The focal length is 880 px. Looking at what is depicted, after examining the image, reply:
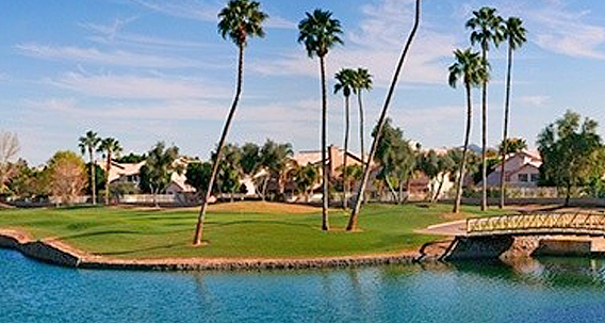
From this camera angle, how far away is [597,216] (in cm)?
5628

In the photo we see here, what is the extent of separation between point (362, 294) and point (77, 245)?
2590 cm

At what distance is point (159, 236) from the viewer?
214ft

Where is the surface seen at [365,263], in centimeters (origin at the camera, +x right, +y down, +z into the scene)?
(390, 629, 5418)

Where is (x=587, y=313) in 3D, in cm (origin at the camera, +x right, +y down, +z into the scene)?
(1236, 661, 3823)

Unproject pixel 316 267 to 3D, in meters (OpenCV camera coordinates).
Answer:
(0.87, 6.41, 53.60)

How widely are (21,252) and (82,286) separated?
22.7 meters

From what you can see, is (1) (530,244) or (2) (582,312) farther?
(1) (530,244)

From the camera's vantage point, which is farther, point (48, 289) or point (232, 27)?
point (232, 27)

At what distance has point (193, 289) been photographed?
46304 millimetres

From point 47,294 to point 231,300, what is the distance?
10.1m

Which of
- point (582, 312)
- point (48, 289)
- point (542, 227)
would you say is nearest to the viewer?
point (582, 312)

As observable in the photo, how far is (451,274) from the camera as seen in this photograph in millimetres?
51112

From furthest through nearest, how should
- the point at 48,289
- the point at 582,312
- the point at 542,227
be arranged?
the point at 542,227, the point at 48,289, the point at 582,312

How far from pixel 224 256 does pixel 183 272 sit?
148 inches

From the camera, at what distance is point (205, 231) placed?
215 feet

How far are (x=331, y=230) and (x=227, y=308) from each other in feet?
85.1

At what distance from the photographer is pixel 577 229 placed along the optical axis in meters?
54.0

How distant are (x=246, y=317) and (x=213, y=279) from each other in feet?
37.0

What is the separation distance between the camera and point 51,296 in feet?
147

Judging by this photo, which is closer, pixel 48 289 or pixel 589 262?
pixel 48 289

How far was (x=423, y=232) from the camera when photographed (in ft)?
207

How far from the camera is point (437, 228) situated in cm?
6834
